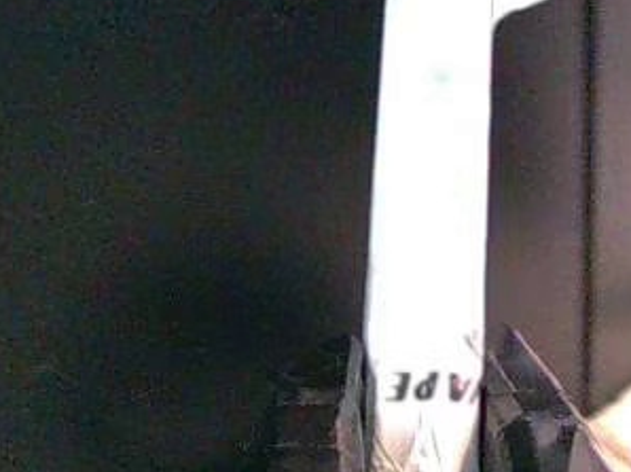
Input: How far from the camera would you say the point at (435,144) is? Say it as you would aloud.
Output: Ten centimetres
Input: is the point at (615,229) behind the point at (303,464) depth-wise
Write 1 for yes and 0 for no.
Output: 1
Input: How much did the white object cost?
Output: Can't tell from the photo
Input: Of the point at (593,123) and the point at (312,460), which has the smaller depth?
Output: The point at (312,460)
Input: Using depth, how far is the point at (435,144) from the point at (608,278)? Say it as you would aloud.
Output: Seventy-five centimetres
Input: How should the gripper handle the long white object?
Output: Close the fingers gently on both sides of it and keep it steady while moving.
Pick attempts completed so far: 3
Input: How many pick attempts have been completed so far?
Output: So far, 3 pick attempts have been completed.
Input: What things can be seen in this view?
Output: A long white object with lettering, dark gripper fingers, dark surfaces
